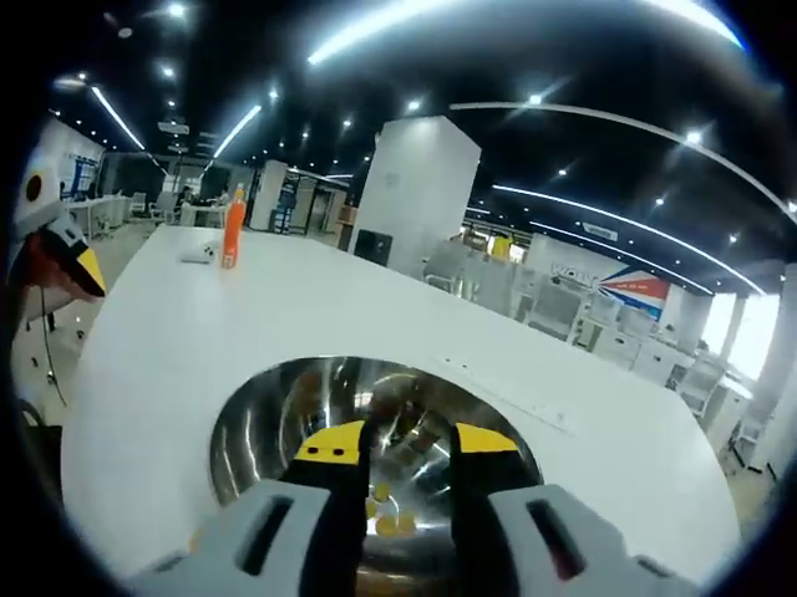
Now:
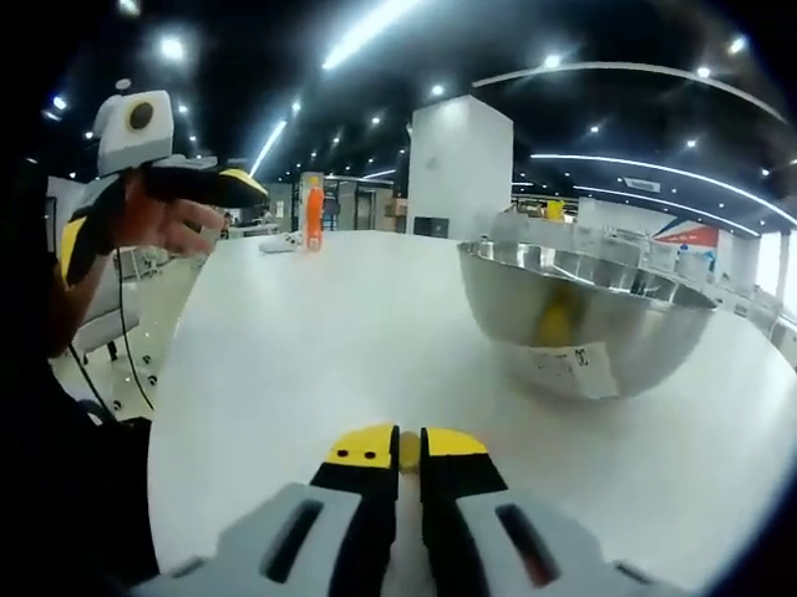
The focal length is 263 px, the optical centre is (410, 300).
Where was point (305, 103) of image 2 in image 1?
[283, 94]
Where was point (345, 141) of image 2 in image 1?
[314, 137]
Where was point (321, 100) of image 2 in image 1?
[299, 93]
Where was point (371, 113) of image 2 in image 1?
[344, 115]
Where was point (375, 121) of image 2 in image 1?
[346, 123]
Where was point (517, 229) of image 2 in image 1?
[458, 259]
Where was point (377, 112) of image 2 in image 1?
[350, 115]
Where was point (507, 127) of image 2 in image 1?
[474, 154]
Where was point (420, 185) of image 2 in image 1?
[373, 198]
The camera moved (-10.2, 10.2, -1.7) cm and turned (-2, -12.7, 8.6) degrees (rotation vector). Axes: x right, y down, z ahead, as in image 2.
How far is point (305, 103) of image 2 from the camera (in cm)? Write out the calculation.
Match in image 1: (283, 94)
Lens distortion: too large to triangulate
Depth ~ 293.8 cm
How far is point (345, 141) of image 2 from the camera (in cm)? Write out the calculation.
Match in image 1: (314, 137)
Lens distortion: too large to triangulate
Depth ~ 450.5 cm
